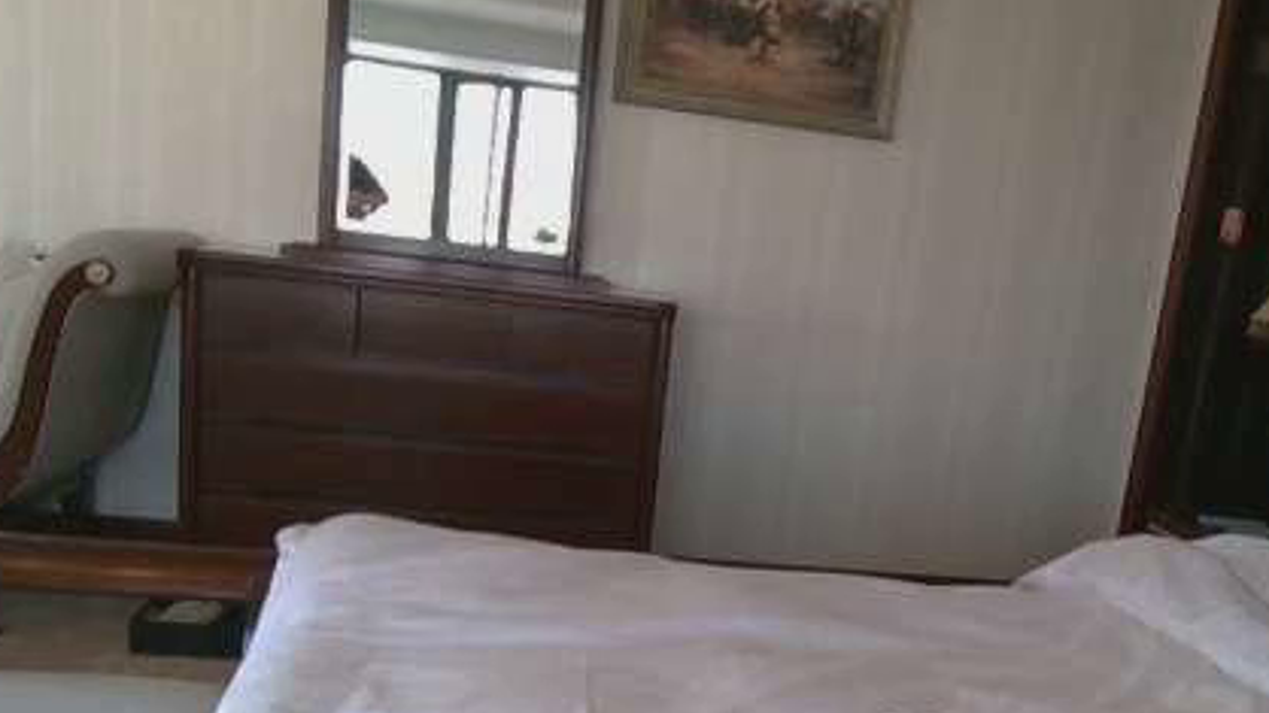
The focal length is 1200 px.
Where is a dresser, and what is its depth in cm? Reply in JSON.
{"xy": [387, 383], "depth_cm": 290.9}
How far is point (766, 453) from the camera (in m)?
3.63
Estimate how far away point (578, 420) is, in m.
3.02
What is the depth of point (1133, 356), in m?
3.77
